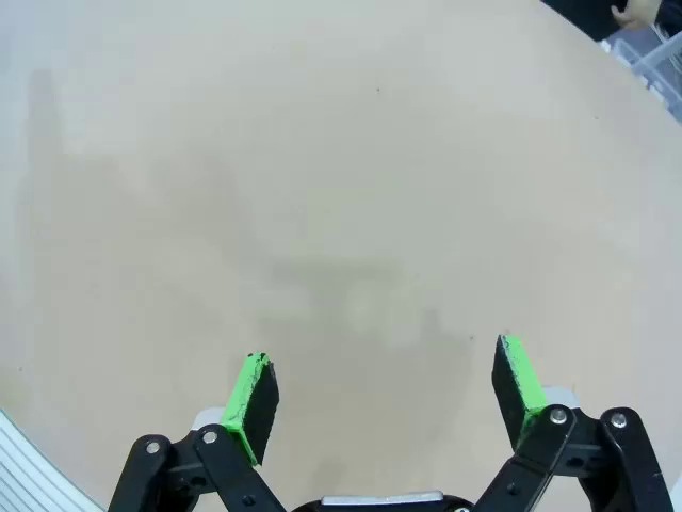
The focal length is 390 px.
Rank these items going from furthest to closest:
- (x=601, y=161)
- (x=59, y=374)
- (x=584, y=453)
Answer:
(x=601, y=161) > (x=59, y=374) > (x=584, y=453)

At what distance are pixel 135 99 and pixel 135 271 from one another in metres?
0.14

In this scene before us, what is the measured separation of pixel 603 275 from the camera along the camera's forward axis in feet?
0.88

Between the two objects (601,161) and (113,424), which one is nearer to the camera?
(113,424)

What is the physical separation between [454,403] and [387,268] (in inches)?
4.20

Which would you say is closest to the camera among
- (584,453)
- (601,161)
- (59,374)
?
(584,453)

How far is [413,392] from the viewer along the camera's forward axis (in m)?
0.25

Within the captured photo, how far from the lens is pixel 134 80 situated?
0.26 metres

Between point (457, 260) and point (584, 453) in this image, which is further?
point (457, 260)

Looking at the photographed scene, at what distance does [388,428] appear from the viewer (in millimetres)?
247

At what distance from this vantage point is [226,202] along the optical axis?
25.4cm

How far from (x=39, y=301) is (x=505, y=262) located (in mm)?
355

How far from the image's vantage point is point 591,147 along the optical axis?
279 millimetres

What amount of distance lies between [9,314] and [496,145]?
1.361 feet

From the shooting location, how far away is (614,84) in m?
0.29

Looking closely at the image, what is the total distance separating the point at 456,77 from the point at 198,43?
0.689 feet

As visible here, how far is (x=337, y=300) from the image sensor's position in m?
0.25

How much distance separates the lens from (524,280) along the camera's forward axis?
264 mm

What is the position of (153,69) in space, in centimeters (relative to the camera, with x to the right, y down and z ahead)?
(-15.2, -15.6, 26.0)

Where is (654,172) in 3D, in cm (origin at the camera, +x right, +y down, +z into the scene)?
(30.6, -9.0, 28.3)

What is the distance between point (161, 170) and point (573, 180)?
32.1 cm

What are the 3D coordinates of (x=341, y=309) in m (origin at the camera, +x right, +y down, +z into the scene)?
(0.000, 0.030, 0.253)
